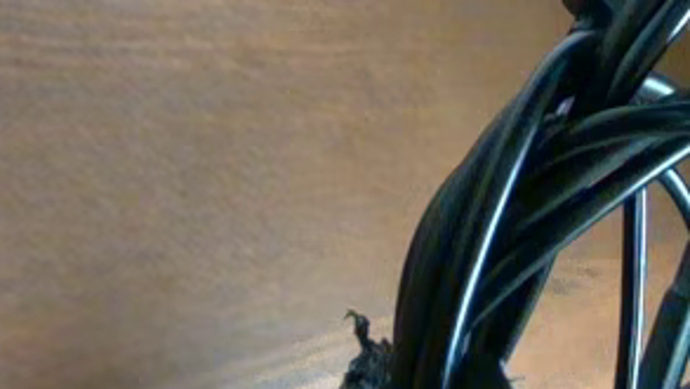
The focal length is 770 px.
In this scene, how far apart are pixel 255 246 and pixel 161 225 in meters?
0.047

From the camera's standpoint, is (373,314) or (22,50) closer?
(22,50)

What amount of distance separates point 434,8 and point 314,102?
14.2cm

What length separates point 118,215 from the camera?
325 mm

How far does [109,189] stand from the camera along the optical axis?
32.5 cm

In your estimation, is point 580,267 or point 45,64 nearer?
point 45,64

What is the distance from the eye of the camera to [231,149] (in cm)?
36.9

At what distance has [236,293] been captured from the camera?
1.159 feet

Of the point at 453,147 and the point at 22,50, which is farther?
the point at 453,147

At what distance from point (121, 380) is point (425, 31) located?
0.934 feet

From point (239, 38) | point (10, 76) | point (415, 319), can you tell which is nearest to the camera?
point (415, 319)

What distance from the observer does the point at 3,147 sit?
0.989 feet

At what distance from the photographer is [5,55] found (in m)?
0.309

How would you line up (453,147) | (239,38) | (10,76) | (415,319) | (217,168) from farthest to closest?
(453,147), (239,38), (217,168), (10,76), (415,319)

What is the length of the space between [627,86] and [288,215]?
0.961ft

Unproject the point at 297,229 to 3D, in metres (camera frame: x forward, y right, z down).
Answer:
(0.384, -0.022, 0.017)

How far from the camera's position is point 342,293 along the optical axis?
1.291 feet

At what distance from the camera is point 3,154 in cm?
30.1

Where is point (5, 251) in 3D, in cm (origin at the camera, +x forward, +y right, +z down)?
(29.5, -12.0, 1.9)

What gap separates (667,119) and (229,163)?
290 millimetres

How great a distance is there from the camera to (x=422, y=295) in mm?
91

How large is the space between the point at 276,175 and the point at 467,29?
0.212 meters

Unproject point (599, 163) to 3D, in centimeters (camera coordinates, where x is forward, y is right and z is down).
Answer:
(9.7, 3.3, -0.4)
